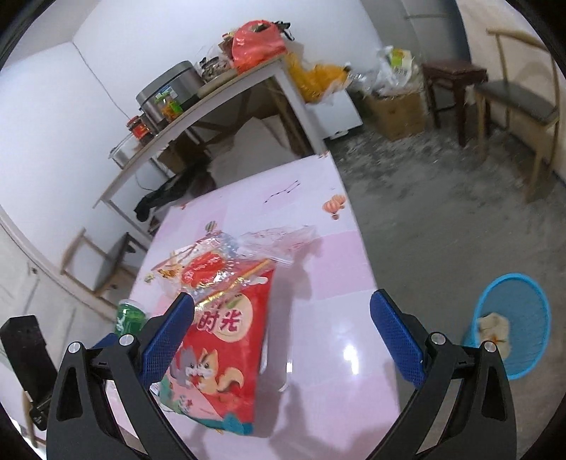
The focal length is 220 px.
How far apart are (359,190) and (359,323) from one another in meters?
0.927

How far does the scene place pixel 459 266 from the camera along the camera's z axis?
0.551 m

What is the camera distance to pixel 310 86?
1.260 metres

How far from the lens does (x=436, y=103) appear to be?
0.896 meters

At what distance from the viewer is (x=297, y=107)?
0.632m

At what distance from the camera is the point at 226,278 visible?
8.99 inches

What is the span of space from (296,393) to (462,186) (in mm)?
1031

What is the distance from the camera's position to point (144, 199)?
1.116 metres

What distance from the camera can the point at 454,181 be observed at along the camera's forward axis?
2.447 feet

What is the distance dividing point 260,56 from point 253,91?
0.789 m

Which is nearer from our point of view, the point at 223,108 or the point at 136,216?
the point at 136,216

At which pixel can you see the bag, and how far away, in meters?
[219, 340], 0.189 meters

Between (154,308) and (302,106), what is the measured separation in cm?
72.2

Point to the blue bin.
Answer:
(509, 326)

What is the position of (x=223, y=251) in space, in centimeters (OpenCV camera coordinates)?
(-7.3, 2.2, 27.1)

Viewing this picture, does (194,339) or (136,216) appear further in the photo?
(136,216)

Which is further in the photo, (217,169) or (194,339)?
(217,169)

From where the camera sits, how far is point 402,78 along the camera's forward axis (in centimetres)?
95.4

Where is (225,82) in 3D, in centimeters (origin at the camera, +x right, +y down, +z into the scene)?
(-17.9, -48.8, 56.0)
